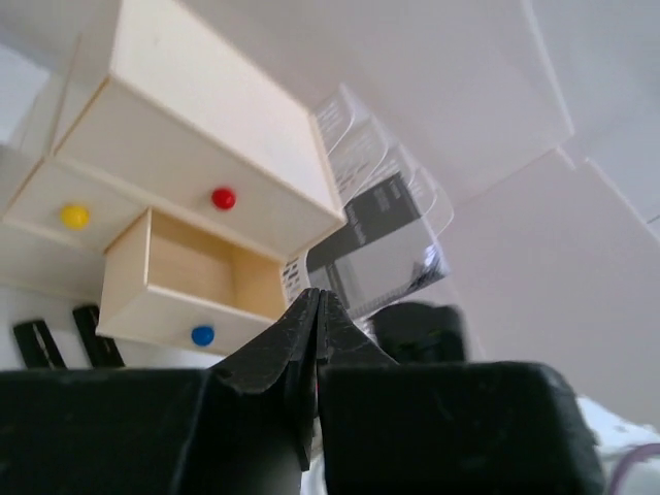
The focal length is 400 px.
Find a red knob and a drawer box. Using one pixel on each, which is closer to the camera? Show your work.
Red knob: at (223, 196), depth ≈ 32.0 cm
Drawer box: at (177, 278), depth ≈ 39.4 cm
Comparison: 32.0 < 39.4
Answer: red knob
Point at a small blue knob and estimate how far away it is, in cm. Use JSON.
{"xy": [202, 334], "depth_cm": 34.1}
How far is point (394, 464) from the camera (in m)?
0.029
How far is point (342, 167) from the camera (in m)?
0.622
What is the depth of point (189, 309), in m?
0.315
